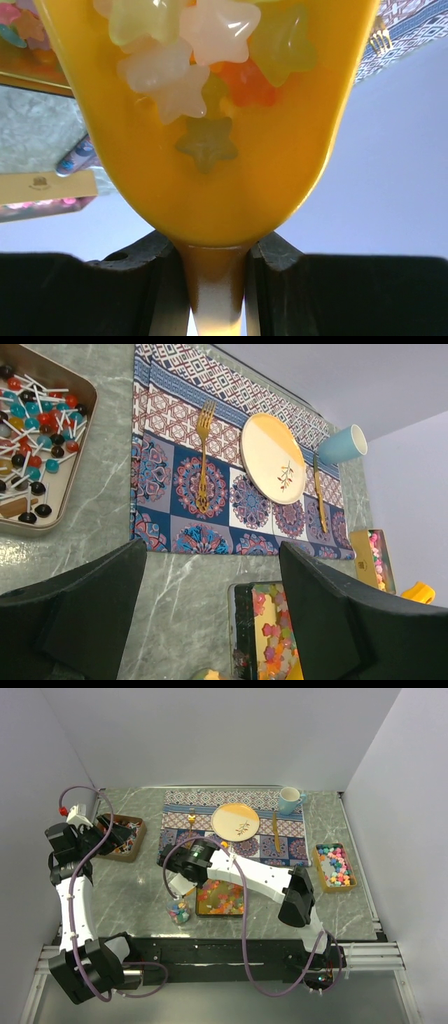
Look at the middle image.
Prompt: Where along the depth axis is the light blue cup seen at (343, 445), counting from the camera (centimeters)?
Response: Depth: 68.6 cm.

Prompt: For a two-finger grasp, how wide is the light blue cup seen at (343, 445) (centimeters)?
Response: The light blue cup seen at (343, 445): about 7.6 cm.

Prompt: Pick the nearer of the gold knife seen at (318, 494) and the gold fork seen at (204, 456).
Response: Closer: the gold fork

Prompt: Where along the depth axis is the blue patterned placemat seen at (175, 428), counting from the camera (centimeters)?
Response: 45.4 cm from the camera.

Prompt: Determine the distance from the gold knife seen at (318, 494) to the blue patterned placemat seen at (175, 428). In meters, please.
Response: About 0.416 m apart.

